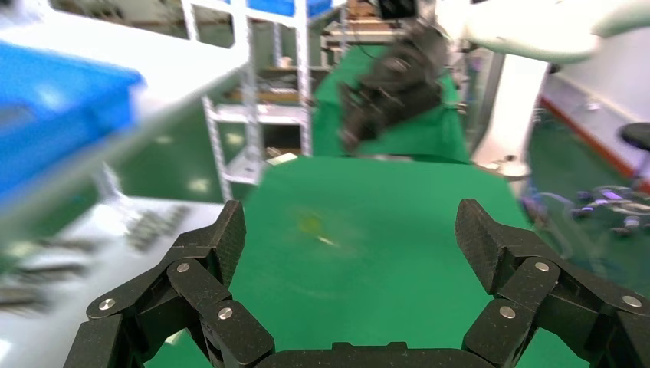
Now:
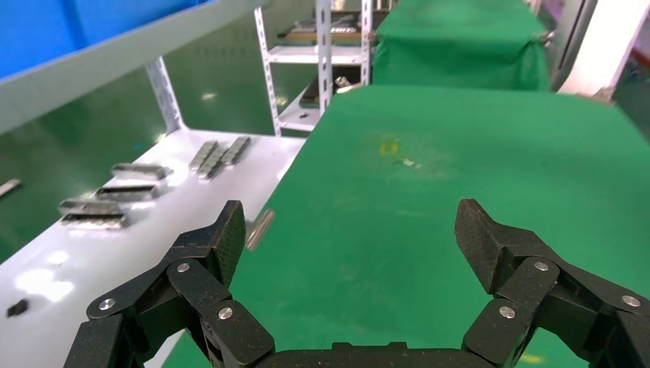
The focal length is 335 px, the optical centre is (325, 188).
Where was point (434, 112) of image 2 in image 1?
[355, 185]
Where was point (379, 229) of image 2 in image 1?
[293, 314]
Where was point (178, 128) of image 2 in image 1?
[111, 195]
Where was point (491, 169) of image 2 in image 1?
[399, 244]
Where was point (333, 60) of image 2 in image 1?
[275, 119]
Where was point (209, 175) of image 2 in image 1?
[141, 249]
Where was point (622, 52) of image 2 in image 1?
[528, 115]
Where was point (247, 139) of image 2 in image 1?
[182, 208]
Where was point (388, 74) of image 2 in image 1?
[326, 134]
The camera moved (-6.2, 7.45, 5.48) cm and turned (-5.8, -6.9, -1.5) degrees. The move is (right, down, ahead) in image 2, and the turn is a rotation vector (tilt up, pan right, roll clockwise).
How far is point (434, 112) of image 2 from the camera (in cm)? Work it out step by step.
Same point in image 1: (355, 185)
Lens distortion: small
With the camera's turn undone = (355, 185) rotated by (5.8, 6.9, 1.5) degrees = (397, 152)
Parallax in y = 152 − 112 = 40 px
Pixels from centre = 152 − 188 = -36 px
Depth = (focal length × move down − pixels from centre × move ahead) ÷ parallax = (335 × 7.45 − (-36) × 5.48) ÷ 40 = (2495.75 − (-197.28)) ÷ 40 = 2693.03 ÷ 40 = 67.3 cm
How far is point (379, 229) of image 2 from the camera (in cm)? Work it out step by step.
Same point in image 1: (293, 314)
Lens distortion: small
With the camera's turn undone = (293, 314) rotated by (5.8, 6.9, 1.5) degrees = (331, 276)
Parallax in x = 331 − 379 = -48 px
Pixels from centre = 331 − 325 = 6 px
Depth = (focal length × move right − pixels from centre × move ahead) ÷ parallax = (335 × (-6.2) − 6 × 5.48) ÷ (-48) = (-2077 − 32.88) ÷ (-48) = -2109.88 ÷ (-48) = 44.0 cm
